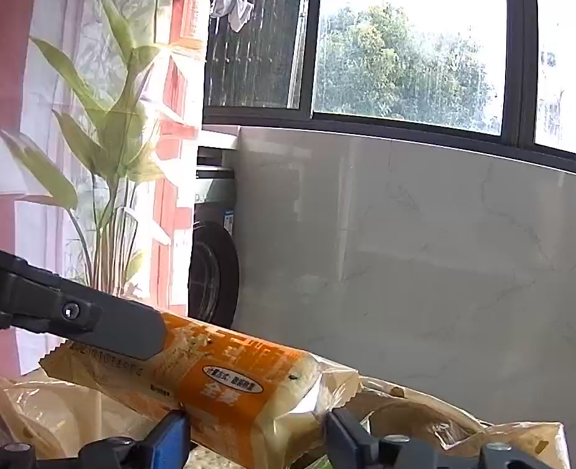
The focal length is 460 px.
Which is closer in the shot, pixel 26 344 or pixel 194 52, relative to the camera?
pixel 26 344

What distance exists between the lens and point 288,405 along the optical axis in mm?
124

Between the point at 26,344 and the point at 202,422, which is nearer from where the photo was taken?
the point at 202,422

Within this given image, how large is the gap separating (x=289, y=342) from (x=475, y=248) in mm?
703

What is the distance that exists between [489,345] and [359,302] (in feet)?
1.464

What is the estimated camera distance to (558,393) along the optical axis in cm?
126.4

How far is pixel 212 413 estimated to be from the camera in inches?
4.96

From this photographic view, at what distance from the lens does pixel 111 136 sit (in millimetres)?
682

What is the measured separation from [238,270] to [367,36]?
934mm

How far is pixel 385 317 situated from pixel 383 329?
0.040 m

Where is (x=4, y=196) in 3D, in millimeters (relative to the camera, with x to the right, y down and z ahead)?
(-368, -62, 530)

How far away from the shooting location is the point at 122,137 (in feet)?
2.305

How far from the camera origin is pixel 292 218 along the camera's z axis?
1.543 metres

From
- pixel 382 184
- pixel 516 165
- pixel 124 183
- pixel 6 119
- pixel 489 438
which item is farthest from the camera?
pixel 382 184

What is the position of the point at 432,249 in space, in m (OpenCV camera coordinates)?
(0.443, 0.036, 1.386)

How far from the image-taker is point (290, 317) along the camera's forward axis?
1.576m

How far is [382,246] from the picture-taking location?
56.73 inches

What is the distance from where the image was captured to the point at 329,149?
1.481m

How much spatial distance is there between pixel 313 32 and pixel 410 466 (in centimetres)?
169.4

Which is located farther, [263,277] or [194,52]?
[263,277]

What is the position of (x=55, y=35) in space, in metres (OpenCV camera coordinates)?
(-0.314, -0.291, 0.553)

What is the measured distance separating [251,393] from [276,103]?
165.8 centimetres

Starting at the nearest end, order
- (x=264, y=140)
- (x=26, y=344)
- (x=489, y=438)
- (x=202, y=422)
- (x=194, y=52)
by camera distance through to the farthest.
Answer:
1. (x=202, y=422)
2. (x=489, y=438)
3. (x=26, y=344)
4. (x=194, y=52)
5. (x=264, y=140)
